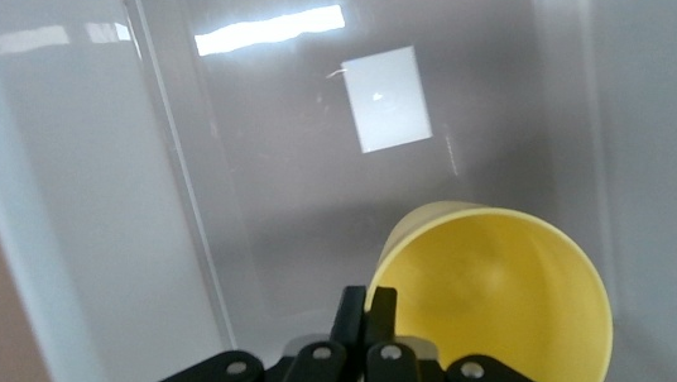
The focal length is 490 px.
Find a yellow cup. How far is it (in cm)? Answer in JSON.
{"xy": [494, 282], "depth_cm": 21.3}
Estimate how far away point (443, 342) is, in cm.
21.1
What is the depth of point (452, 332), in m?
0.213
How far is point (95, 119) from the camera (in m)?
0.197
